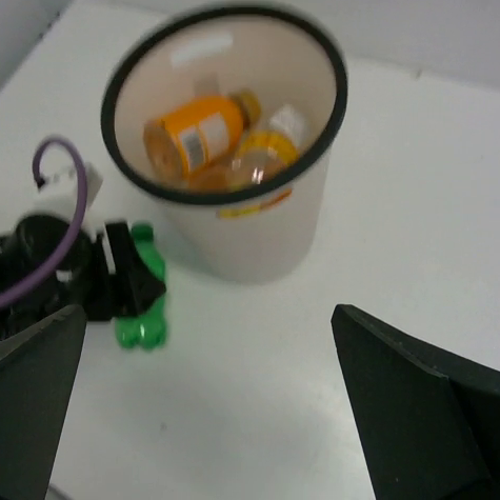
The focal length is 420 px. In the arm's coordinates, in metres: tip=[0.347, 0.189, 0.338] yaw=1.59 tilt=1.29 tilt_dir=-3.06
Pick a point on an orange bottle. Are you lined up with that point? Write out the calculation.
Orange bottle: at (184, 141)
Spot straight below the gripper: (273, 401)
Gap right in the image ≈ -0.049 m
Gap up in the image ≈ 0.201 m
Image right, in the arm's axes = (cos(yaw), sin(yaw)) = (cos(1.59), sin(1.59)) = (-0.019, 1.000)
Image up, in the arm's axes = (-sin(yaw), cos(yaw)) = (-1.000, -0.019)
Move = gap right * image right + gap up * image up = -0.049 * (-0.019, 1.000) + 0.201 * (-1.000, -0.019) = (-0.200, -0.053) m
Target = tip + move = (0.347, 0.189) + (-0.200, -0.053) = (0.147, 0.136) m
Length of the move = sqrt((-0.200)^2 + (-0.053)^2) = 0.207 m
Lined up (within 0.02 m)? 0.207 >= 0.02, so no
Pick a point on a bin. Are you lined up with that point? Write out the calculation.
Bin: at (253, 234)
Spot straight below the gripper: (273, 401)
Gap right in the image ≈ 0.002 m
Gap up in the image ≈ 0.122 m
Image right, in the arm's axes = (cos(yaw), sin(yaw)) = (cos(1.59), sin(1.59)) = (-0.019, 1.000)
Image up, in the arm's axes = (-sin(yaw), cos(yaw)) = (-1.000, -0.019)
Move = gap right * image right + gap up * image up = 0.002 * (-0.019, 1.000) + 0.122 * (-1.000, -0.019) = (-0.122, 0.000) m
Target = tip + move = (0.347, 0.189) + (-0.122, 0.000) = (0.225, 0.189) m
Length of the move = sqrt((-0.122)^2 + 0.000^2) = 0.122 m
Lined up (within 0.02 m)? 0.122 >= 0.02, so no
